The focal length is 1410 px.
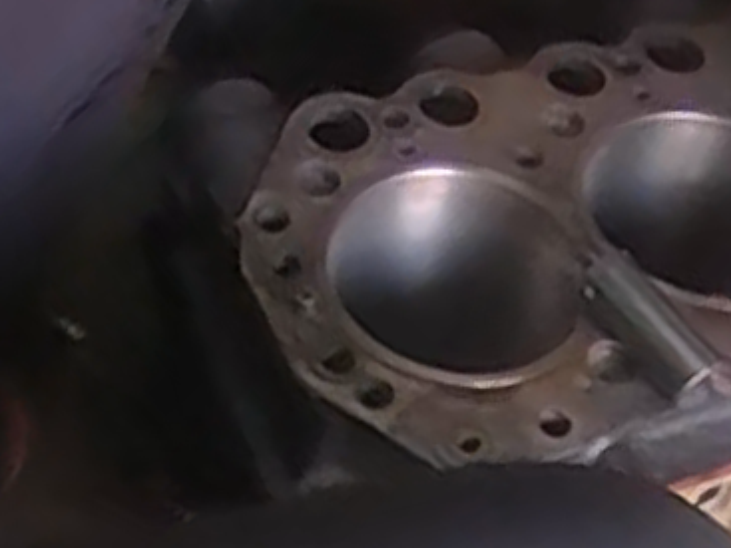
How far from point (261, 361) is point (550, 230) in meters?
0.124

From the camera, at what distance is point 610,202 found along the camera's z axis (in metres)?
0.617

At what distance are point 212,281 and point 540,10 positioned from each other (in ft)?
1.387

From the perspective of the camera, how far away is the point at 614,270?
500mm

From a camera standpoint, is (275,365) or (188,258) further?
(188,258)

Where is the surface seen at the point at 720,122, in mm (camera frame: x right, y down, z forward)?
(144, -62, 583)

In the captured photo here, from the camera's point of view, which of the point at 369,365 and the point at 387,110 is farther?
the point at 387,110

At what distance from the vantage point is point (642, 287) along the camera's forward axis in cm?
49.7

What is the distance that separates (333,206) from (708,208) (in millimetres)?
167

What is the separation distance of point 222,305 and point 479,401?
0.104m

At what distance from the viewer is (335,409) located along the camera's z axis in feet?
1.553

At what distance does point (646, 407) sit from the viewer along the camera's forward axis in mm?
481

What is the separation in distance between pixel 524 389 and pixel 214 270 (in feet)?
0.409

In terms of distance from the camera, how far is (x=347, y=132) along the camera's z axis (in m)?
0.566

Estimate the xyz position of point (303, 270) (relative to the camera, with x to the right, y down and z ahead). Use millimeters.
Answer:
(-22, -1, 504)

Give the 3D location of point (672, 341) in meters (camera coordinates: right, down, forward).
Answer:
(0.104, 0.023, 0.484)

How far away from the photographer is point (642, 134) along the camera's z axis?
1.912 ft

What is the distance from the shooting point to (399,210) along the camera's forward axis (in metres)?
0.547

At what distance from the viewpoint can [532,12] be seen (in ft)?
2.846
